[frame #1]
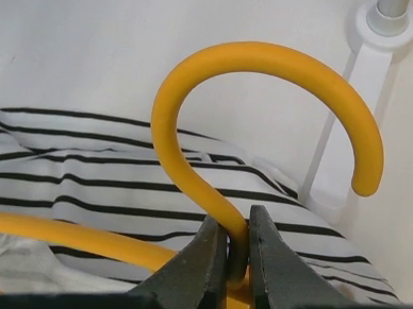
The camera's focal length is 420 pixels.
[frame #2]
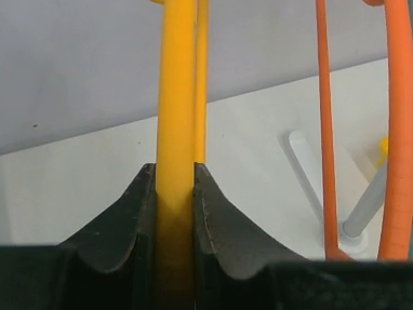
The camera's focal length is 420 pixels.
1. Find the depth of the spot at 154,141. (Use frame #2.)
Its depth is about 28.0 in.
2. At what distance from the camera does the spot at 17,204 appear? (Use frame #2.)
25.0 in from the camera.
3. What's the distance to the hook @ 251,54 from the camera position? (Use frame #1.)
The depth is 3.5 in.
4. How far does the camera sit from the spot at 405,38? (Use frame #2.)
The spot at 405,38 sits about 7.0 in away.
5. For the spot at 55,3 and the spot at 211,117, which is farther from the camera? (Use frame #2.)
The spot at 211,117 is further away.
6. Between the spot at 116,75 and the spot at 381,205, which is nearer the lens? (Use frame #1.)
The spot at 381,205, by the look of it.
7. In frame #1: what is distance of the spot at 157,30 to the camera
It's about 15.9 in away.
